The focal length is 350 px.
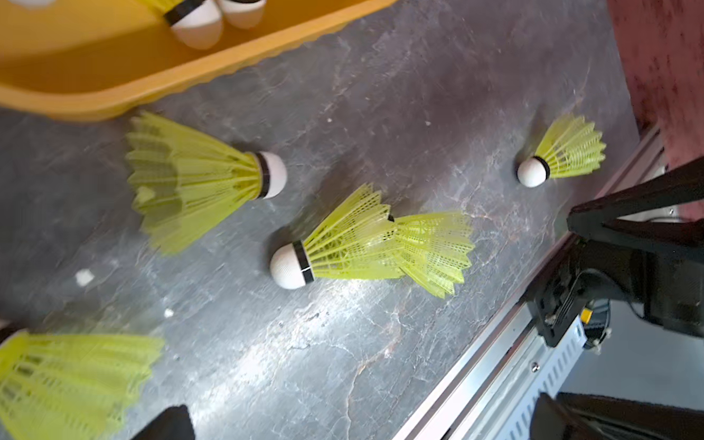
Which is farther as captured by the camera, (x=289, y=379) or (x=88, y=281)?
(x=289, y=379)

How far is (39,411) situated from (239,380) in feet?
0.33

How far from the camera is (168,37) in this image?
0.20m

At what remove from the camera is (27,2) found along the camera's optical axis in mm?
162

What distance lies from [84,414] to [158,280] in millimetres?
73

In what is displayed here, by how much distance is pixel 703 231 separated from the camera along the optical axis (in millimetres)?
175

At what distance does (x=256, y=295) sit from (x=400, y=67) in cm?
20.1

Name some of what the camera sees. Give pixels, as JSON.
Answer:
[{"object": "box", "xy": [80, 80]}]

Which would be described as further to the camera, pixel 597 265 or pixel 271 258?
pixel 597 265

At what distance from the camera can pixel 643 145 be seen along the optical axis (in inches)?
20.61

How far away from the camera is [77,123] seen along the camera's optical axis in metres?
0.18

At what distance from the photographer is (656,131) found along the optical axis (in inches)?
21.55

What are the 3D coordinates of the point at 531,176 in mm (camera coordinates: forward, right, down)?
(353, 181, -41)

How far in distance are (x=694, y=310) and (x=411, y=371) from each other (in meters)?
0.24

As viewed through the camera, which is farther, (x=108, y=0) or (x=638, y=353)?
(x=638, y=353)

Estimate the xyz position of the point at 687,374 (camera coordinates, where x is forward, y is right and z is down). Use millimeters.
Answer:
(597, 582, 251)

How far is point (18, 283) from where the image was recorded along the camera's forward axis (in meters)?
0.17

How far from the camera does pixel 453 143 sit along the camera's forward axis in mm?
323
